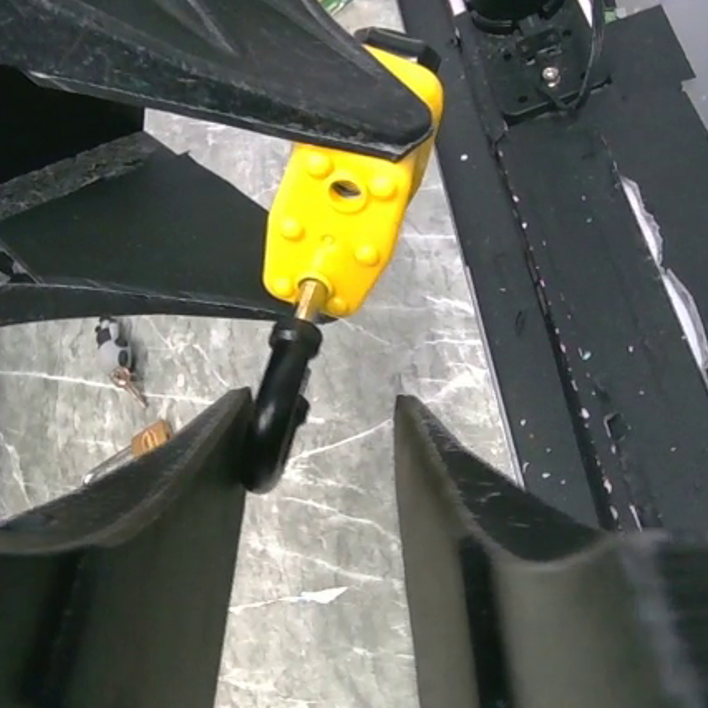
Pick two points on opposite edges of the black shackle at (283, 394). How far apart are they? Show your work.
True size ≈ 3.4 cm
Edge pixels: (258, 492), (303, 320)
Size in the image = sqrt((303 - 258)^2 + (492 - 320)^2) = 178 px
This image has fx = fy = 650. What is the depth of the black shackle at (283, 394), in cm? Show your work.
Distance from the camera = focal length * true size / size in the image = 650 * 3.4 / 178 = 12.4 cm
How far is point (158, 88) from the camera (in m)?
0.10
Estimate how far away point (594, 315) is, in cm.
35.5
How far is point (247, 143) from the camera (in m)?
0.51
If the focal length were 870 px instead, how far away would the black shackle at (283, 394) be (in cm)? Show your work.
Distance from the camera = focal length * true size / size in the image = 870 * 3.4 / 178 = 16.6 cm
